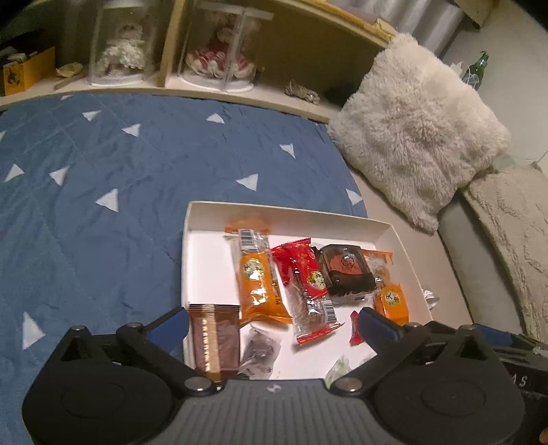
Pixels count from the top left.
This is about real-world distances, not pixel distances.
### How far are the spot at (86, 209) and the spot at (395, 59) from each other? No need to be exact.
approx. 644mm

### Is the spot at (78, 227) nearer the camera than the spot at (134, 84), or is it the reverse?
the spot at (78, 227)

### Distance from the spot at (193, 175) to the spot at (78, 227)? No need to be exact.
approx. 185mm

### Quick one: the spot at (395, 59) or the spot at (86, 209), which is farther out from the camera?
the spot at (395, 59)

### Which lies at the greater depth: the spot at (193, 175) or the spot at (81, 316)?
the spot at (193, 175)

